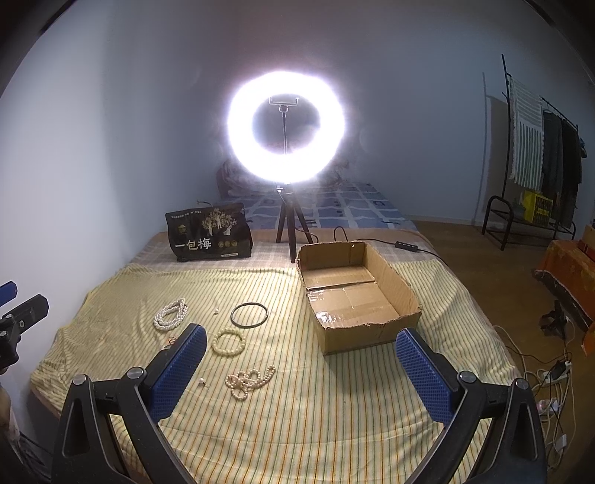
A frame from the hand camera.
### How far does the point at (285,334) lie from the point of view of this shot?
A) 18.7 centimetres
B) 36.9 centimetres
B

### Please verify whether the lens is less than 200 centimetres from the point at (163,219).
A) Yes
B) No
A

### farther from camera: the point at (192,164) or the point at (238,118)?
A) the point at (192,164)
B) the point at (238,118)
A

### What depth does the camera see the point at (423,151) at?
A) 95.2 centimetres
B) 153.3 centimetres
B

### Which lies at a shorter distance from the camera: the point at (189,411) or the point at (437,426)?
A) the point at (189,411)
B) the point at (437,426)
B

